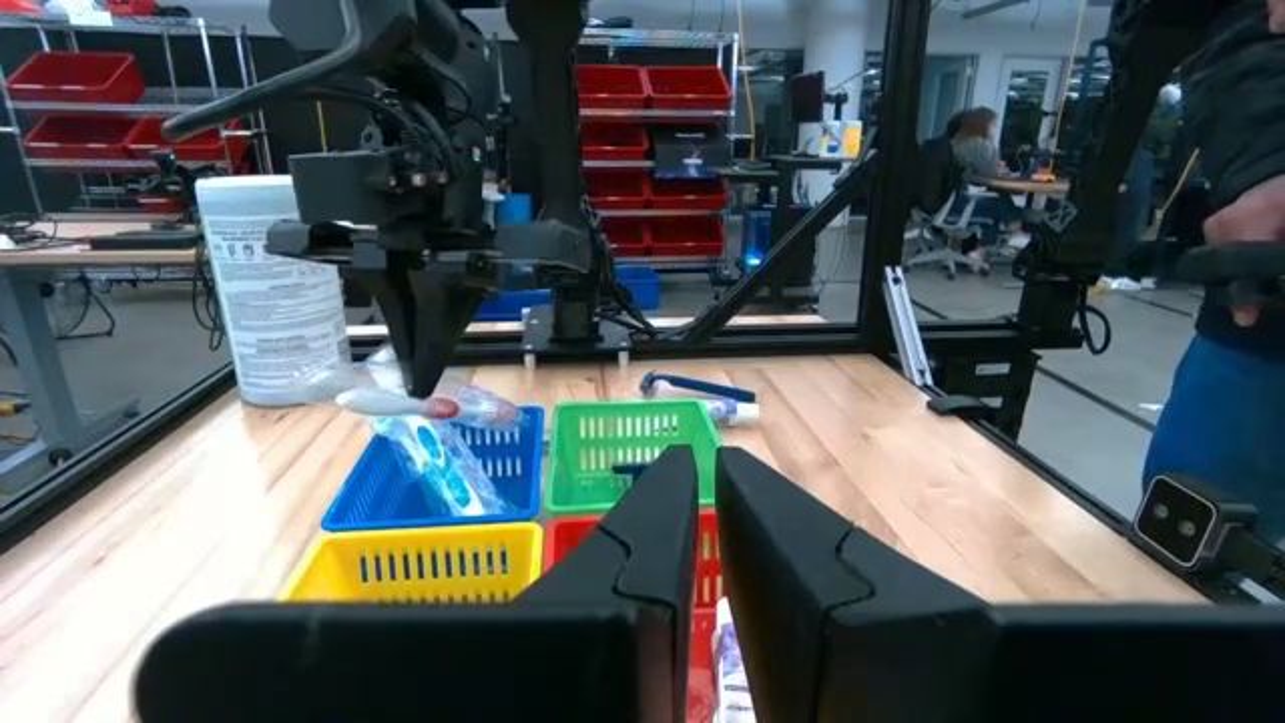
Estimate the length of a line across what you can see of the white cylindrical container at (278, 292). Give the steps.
Physical size ≈ 21.2 cm
Edge pixels: (254, 176), (303, 402)
Apparent size = √((303 − 254)² + (402 − 176)²) = 231 px
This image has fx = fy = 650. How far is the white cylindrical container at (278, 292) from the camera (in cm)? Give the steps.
Distance = focal length × physical size ÷ apparent size = 650 × 21.2 ÷ 231 = 59.7 cm
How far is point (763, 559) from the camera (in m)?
0.077
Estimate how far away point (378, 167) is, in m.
0.298
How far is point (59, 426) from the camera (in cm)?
236.2
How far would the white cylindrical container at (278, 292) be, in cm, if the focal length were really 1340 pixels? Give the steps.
Distance = focal length × physical size ÷ apparent size = 1340 × 21.2 ÷ 231 = 123.0 cm
